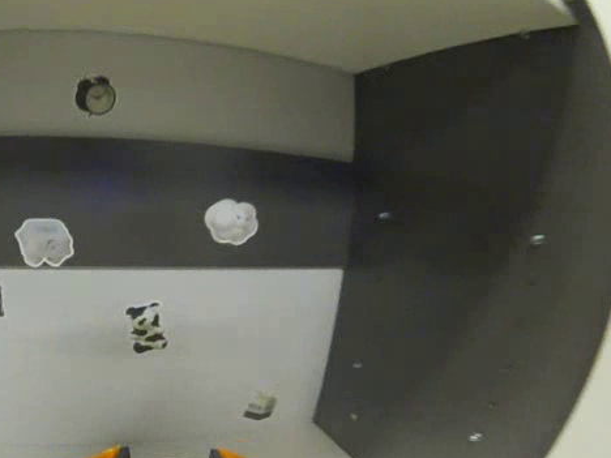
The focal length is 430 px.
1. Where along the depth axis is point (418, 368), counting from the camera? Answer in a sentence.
Point (418, 368) lies at roughly 12.3 inches from the camera.
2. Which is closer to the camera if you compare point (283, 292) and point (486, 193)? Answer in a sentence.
Checking point (283, 292) against point (486, 193), the one with less depth is point (486, 193).
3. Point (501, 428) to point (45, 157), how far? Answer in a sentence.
The distance of point (501, 428) from point (45, 157) is about 15.5 inches.
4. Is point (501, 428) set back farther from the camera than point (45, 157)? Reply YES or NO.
NO
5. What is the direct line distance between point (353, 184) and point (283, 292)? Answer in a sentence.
The 3D distance between point (353, 184) and point (283, 292) comes to 5.4 inches.
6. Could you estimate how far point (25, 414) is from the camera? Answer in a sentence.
From the lens, point (25, 414) is about 10.6 inches away.
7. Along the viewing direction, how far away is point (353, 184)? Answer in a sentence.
Looking through the camera, point (353, 184) is about 16.3 inches away.
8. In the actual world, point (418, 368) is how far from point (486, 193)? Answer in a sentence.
Point (486, 193) lies at a distance from point (418, 368) of about 6.2 inches.
